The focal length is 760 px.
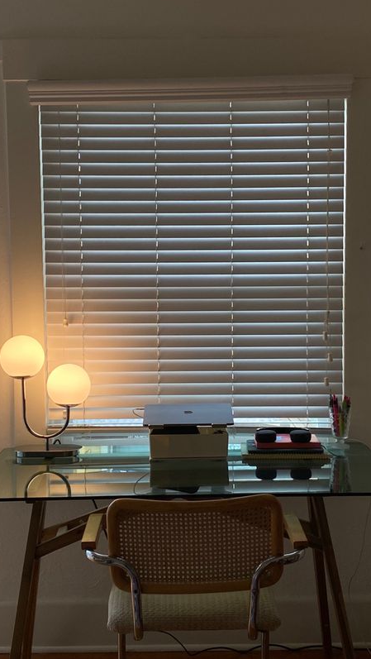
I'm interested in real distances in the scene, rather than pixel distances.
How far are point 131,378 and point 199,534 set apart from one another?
986 mm

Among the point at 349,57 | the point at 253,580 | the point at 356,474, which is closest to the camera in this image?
the point at 253,580

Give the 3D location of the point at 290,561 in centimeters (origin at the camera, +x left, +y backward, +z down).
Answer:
(-26, -190, 58)

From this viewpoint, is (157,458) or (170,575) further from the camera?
(157,458)

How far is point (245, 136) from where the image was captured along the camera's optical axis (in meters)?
2.72

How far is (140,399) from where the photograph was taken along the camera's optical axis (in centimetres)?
278

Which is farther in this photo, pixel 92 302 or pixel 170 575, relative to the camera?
pixel 92 302

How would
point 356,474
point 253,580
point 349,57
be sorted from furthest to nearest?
1. point 349,57
2. point 356,474
3. point 253,580

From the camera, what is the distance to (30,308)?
2735 millimetres

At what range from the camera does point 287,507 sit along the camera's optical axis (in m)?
2.79

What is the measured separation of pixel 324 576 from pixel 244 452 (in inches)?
22.5

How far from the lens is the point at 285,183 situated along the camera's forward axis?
273 cm

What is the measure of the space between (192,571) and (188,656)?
99 cm

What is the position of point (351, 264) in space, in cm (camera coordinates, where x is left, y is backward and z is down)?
(-59, -272, -23)

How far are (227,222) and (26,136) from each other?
0.77 meters

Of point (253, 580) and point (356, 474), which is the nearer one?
point (253, 580)

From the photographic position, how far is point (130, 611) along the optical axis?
1.98 m

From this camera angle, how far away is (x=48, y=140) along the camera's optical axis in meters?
2.73

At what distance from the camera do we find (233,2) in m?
2.68

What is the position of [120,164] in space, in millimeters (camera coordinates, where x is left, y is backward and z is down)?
(234, -2742, -593)

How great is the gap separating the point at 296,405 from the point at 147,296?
67 cm

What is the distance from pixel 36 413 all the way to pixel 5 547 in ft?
1.71

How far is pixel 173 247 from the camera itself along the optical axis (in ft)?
9.04
